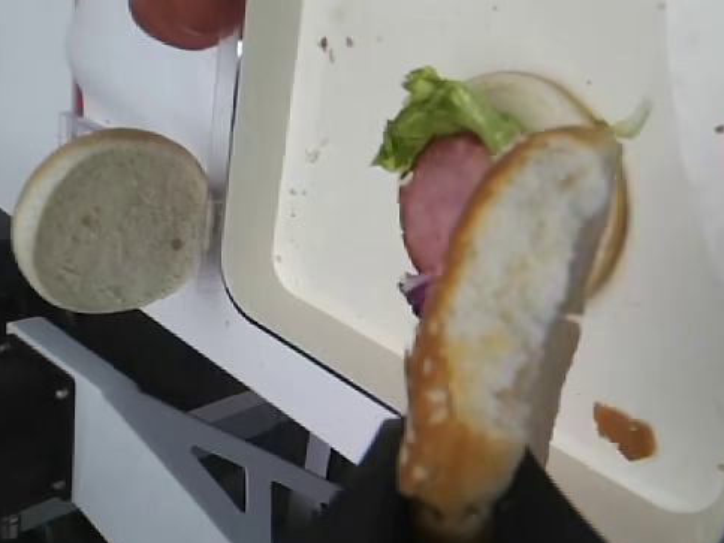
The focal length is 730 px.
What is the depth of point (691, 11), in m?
0.228
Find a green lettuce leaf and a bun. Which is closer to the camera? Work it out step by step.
Green lettuce leaf: pixel (443, 105), depth ≈ 24.1 cm
Bun: pixel (111, 210), depth ≈ 34.1 cm
Depths: 24.1 < 34.1
Answer: green lettuce leaf
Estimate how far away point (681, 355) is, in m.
0.248
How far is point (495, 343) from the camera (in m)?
0.089
